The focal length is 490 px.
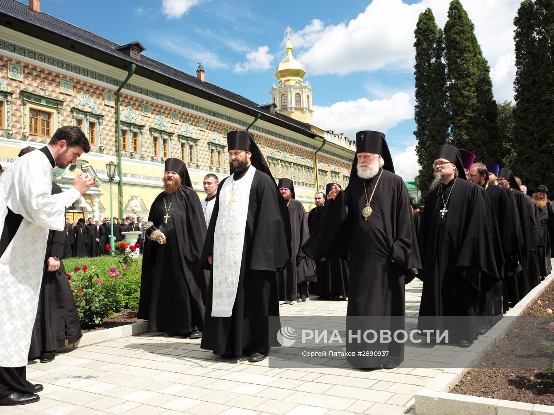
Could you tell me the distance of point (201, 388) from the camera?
4.03 m

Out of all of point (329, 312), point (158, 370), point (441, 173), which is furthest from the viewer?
point (329, 312)

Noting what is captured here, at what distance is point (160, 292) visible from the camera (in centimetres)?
638

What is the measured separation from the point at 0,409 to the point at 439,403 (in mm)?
3139

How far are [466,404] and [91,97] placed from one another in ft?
70.6

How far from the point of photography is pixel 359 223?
485 centimetres

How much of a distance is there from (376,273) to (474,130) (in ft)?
84.5

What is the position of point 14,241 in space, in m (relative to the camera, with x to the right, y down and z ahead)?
(-1.97, 0.25, 3.70)

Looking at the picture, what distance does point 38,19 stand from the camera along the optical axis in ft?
68.0

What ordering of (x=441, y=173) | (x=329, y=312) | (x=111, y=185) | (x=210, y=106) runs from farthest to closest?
(x=210, y=106) > (x=111, y=185) > (x=329, y=312) > (x=441, y=173)

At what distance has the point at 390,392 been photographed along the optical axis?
3.77 metres

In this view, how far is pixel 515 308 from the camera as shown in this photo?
6.41 metres

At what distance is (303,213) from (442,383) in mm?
6557

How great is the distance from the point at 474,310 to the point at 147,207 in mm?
20483

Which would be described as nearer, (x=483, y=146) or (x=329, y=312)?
(x=329, y=312)

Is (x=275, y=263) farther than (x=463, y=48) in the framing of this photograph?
No

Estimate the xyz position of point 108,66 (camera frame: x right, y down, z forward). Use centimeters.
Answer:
(-756, -631, 2206)

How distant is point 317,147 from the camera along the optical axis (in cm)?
4404

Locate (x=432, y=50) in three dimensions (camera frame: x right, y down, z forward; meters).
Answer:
(9.33, -9.43, 29.95)

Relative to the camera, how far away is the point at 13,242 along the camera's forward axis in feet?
12.1

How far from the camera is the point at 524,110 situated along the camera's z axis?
25267 millimetres

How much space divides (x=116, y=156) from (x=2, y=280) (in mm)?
19950

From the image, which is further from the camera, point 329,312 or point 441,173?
point 329,312
